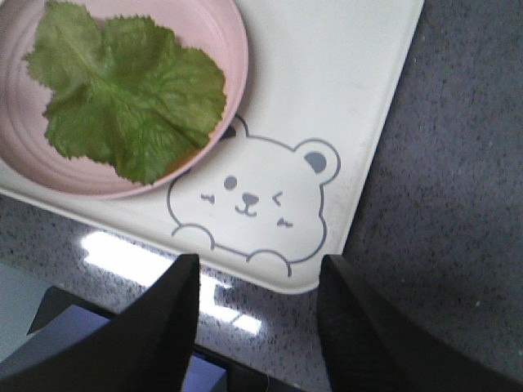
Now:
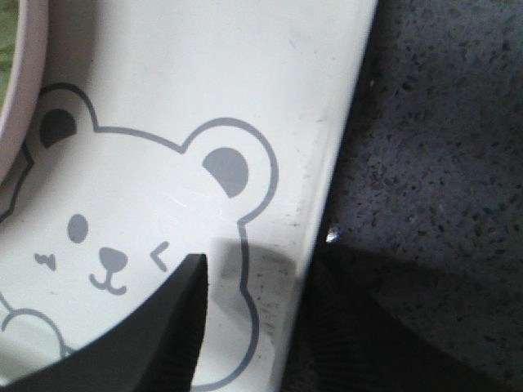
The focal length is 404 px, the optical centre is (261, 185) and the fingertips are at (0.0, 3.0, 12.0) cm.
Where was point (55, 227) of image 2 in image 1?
[216, 181]
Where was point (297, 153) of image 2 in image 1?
[350, 158]
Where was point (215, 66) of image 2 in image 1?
[313, 115]
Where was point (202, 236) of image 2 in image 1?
[300, 190]
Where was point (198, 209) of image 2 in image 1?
[299, 178]
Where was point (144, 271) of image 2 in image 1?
[268, 205]
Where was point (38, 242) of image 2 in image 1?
[204, 188]
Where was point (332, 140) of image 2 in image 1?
[369, 153]
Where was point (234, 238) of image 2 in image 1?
[317, 191]
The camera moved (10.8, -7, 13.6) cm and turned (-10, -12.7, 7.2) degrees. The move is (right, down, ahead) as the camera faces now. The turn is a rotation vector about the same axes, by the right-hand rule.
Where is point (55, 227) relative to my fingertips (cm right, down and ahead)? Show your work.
Match in image 1: (216, 181)
Lens distortion: small
With the camera's turn undone = (216, 181) rotated by (10, 12.7, -7.2) degrees = (301, 110)
Shift in x = 301 - 55 = 246 px
Pixels from centre = 301 - 261 = 40 px
Depth = (focal length × move right - pixels from centre × move ahead) / shift = (404 × 10.8 - 40 × 13.6) / 246 = (4363.2 - 544) / 246 = 3819.2 / 246 = 15.5 cm
Right of the camera = (x - centre x) × depth / focal length = (55 - 261) × 15.5 / 404 = -7.9 cm
Down from the camera = (y - centre y) × depth / focal length = (227 - 185) × 15.5 / 404 = 1.6 cm
Offset = (right, down, depth) - fingertips = (-7.9, 1.6, 15.5) - (0.0, 3.0, 12.0) = (-7.9, -1.4, 3.5) cm
Between the fingers? no
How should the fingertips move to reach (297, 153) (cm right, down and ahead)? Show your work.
Match in image 1: (350, 158)
Lens distortion: small
With the camera's turn undone = (350, 158) rotated by (10, 12.7, -7.2) degrees = (446, 62)
Shift in x = 446 - 297 = 149 px
Pixels from centre = 446 - 261 = 185 px
Depth = (focal length × move right - pixels from centre × move ahead) / shift = (404 × 10.8 - 185 × 13.6) / 149 = (4363.2 - 2516) / 149 = 1847.2 / 149 = 12.4 cm
Right of the camera = (x - centre x) × depth / focal length = (297 - 261) × 12.4 / 404 = 1.1 cm
Down from the camera = (y - centre y) × depth / focal length = (153 - 185) × 12.4 / 404 = -1.0 cm
Offset = (right, down, depth) - fingertips = (1.1, -1.0, 12.4) - (0.0, 3.0, 12.0) = (1.1, -4.0, 0.4) cm
Between the fingers? no
